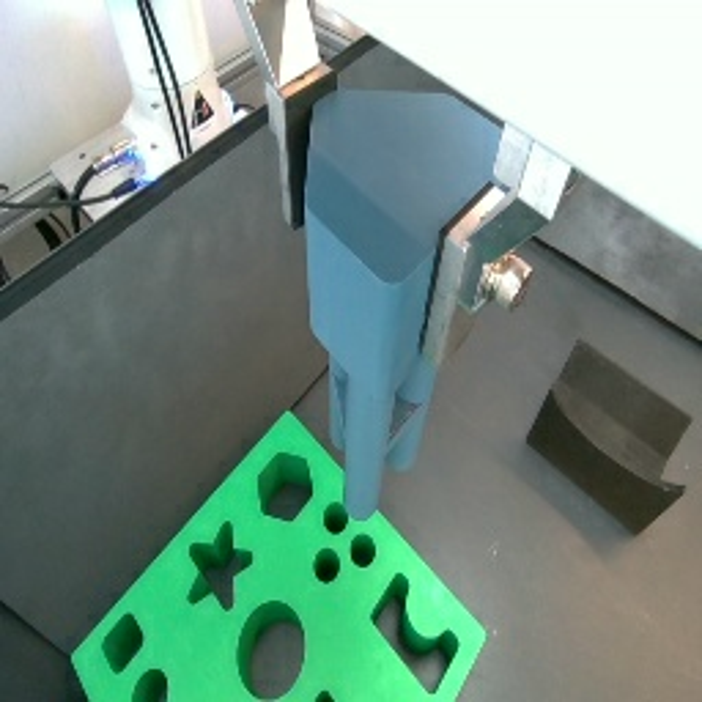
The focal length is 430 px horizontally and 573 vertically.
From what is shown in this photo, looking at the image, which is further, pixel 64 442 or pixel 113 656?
pixel 64 442

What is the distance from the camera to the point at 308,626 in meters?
0.338

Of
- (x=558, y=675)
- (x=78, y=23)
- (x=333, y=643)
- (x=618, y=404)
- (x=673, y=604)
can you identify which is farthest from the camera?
(x=78, y=23)

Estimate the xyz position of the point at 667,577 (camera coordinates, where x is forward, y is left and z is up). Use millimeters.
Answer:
(396, -303, -156)

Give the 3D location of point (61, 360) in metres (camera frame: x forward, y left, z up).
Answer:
(0.366, 0.242, -0.004)

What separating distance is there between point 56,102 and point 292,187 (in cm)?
83.2

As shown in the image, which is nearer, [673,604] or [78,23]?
[673,604]

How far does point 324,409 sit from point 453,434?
0.144 m

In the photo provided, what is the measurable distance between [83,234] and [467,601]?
1.395 ft

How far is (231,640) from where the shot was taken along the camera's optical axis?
33.5cm

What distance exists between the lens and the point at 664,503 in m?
0.371

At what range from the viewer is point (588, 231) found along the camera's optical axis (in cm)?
56.6

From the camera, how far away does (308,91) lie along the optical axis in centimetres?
13.6

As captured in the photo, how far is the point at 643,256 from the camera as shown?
21.09 inches

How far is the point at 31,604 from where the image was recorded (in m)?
0.357

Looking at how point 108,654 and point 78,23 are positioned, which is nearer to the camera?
point 108,654

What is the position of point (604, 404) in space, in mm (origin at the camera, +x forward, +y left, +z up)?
(469, -289, -42)

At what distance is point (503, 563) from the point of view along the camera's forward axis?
40.6 cm

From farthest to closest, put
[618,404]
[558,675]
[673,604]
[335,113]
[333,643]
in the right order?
1. [618,404]
2. [673,604]
3. [558,675]
4. [333,643]
5. [335,113]

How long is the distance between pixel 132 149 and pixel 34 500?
16.51 inches

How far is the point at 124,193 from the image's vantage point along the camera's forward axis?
62.8cm

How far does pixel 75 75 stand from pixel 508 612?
0.919 meters

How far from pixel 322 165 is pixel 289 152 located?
12 millimetres
